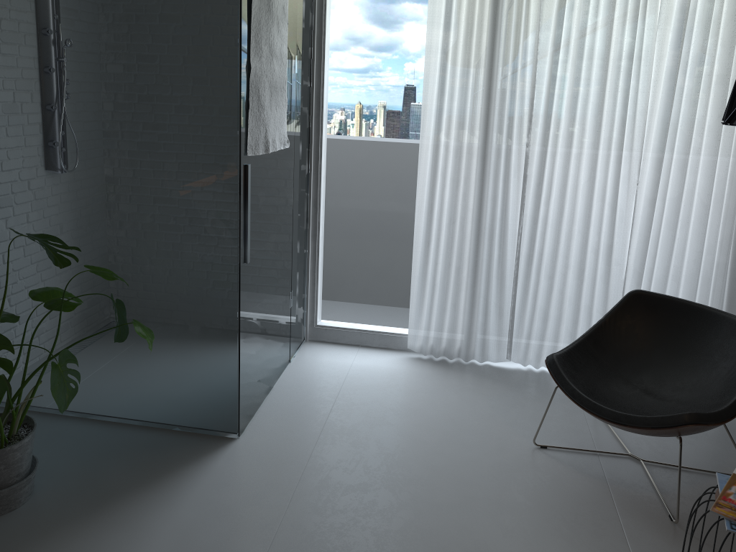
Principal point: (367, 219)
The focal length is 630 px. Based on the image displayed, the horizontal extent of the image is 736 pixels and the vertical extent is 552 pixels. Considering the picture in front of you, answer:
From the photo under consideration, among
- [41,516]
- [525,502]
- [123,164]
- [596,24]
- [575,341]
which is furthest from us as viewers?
[596,24]

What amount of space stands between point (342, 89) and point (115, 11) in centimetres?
147

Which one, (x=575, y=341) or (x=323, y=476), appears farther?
(x=575, y=341)

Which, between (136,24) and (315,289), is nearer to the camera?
(136,24)

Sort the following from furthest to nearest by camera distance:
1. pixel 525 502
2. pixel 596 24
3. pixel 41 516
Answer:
pixel 596 24
pixel 525 502
pixel 41 516

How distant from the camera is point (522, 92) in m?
3.50

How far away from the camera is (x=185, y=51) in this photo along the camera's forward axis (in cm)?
263

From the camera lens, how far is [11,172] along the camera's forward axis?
113 inches

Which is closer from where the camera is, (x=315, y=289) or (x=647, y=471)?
(x=647, y=471)

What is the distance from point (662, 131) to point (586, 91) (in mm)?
458

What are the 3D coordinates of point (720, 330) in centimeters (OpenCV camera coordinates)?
(161, 51, 290)

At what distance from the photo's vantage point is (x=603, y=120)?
11.5 feet

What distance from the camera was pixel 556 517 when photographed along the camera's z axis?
2.50 m

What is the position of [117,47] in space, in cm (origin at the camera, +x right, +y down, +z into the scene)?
(-106, -73, 268)

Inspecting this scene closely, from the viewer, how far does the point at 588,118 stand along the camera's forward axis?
139 inches

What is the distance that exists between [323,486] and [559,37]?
2.51 m

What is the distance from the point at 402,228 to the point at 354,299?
0.56 m

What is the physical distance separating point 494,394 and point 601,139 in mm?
1532

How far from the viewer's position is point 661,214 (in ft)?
11.5

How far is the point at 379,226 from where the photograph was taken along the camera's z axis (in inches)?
155

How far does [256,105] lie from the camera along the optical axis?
2.80 m

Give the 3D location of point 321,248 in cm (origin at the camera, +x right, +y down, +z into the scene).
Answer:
(-29, 18, 403)

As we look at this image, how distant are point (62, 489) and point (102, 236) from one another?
1.05m
